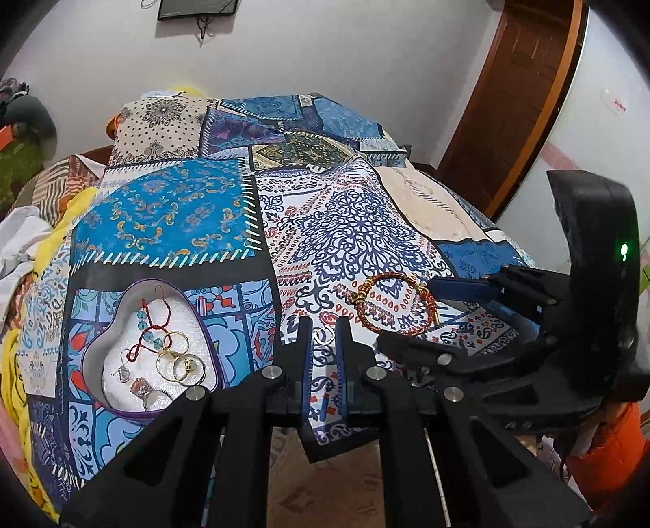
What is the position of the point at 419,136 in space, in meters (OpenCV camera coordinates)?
(0.798, -1.072, 1.841)

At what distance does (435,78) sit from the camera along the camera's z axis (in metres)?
1.403

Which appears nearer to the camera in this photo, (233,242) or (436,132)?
(233,242)

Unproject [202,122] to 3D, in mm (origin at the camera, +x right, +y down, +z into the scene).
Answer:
(-292, -331, 471)

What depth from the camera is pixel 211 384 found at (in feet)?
0.381

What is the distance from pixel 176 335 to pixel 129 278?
0.090m

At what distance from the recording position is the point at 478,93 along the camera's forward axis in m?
1.427

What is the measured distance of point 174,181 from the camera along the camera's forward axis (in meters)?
0.273

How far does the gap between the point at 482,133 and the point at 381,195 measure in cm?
191.0

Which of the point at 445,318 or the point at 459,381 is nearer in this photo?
the point at 459,381

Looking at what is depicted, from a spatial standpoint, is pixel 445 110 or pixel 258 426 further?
pixel 445 110

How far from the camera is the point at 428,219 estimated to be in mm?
300

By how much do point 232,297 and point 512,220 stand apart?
135.3cm

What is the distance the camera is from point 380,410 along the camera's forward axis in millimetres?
66

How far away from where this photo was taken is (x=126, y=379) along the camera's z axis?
104 millimetres

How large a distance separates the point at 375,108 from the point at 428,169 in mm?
927

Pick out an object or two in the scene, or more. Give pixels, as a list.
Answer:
- heart box (92,353)
- small ring (324,335)

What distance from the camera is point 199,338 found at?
0.454 ft
